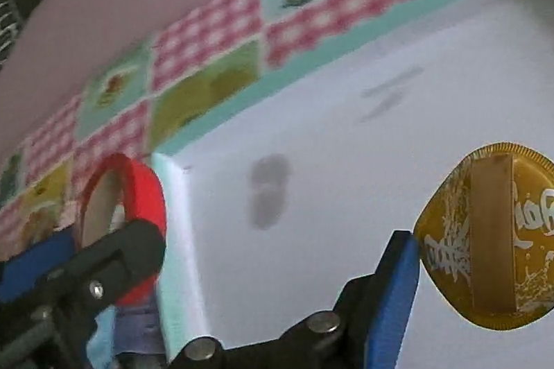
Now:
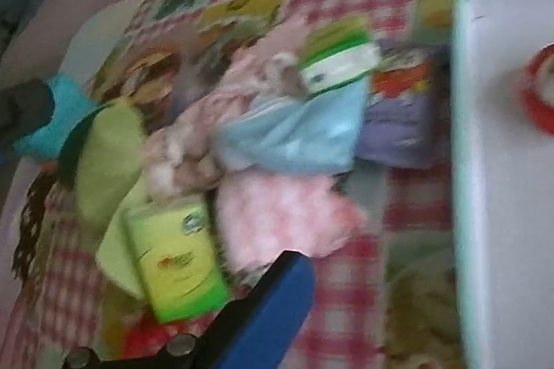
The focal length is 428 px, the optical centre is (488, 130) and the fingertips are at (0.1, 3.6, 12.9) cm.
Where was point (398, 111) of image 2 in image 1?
[138, 300]
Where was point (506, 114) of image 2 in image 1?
[219, 284]
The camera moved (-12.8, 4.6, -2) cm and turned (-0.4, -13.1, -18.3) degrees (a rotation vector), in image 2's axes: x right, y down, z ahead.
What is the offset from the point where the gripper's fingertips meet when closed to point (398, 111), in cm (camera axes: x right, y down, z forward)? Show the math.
In image 1: (138, 300)
Lens distortion: too large to triangulate
Depth ≈ 23.4 cm
Right of the camera = (x - centre x) * depth / focal length = (398 - 488) * 23.4 / 428 = -4.9 cm
Down from the camera = (y - centre y) * depth / focal length = (111 - 130) * 23.4 / 428 = -1.0 cm
From the fingertips = (right, down, depth) - fingertips = (-4.9, -1.0, 23.4) - (0.1, 3.6, 12.9) = (-5.0, -4.6, 10.5) cm
Between the fingers? no
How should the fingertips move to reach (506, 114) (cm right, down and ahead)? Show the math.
In image 1: (219, 284)
Lens distortion: too large to triangulate
Depth ≈ 23.8 cm
Right of the camera = (x - centre x) * depth / focal length = (506 - 488) * 23.8 / 428 = 1.0 cm
Down from the camera = (y - centre y) * depth / focal length = (114 - 130) * 23.8 / 428 = -0.9 cm
From the fingertips = (right, down, depth) - fingertips = (1.0, -0.9, 23.8) - (0.1, 3.6, 12.9) = (0.9, -4.5, 10.9) cm
Between the fingers? no
